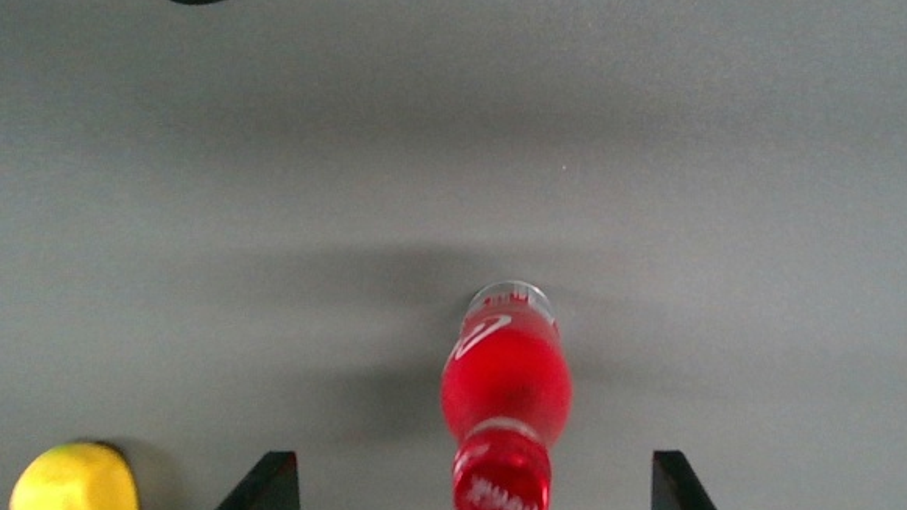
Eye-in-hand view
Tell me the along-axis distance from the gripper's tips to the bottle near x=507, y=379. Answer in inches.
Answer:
Looks like 1.9 inches.
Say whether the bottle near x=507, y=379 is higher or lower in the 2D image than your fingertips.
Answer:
In the 2D image, the bottle near x=507, y=379 appears higher than the fingertips.
